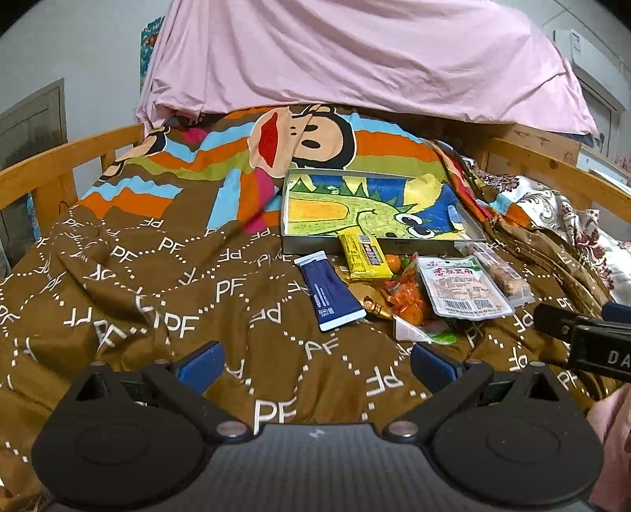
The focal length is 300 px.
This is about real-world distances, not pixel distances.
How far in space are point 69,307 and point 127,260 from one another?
11.0 centimetres

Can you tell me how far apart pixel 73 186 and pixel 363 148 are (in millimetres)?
689

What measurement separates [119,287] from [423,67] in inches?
35.60

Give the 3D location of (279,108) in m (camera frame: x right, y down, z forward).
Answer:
(-0.108, -0.469, 0.734)

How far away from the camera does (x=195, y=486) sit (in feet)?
0.129

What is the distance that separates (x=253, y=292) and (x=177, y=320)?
0.287 ft

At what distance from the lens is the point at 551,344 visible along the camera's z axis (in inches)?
10.01

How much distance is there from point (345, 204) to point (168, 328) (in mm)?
431

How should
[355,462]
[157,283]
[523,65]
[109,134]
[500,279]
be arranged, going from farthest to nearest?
[523,65] → [109,134] → [500,279] → [157,283] → [355,462]

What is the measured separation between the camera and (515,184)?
587 mm

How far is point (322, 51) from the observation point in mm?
729

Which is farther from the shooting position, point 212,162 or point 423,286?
point 212,162

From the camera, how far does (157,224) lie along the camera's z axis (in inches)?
15.00

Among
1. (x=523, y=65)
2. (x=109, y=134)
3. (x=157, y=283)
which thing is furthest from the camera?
(x=523, y=65)

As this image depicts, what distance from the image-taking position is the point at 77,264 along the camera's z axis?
0.203m

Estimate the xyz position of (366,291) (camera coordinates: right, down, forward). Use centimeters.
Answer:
(5.6, 2.1, 32.6)

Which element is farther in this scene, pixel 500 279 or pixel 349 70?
pixel 349 70

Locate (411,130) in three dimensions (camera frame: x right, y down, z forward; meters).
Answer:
(0.312, -0.474, 0.850)

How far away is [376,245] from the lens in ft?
1.318

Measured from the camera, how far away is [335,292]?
12.43 inches

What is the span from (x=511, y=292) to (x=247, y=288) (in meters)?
0.327

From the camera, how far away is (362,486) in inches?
1.67

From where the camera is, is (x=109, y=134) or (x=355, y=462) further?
(x=109, y=134)
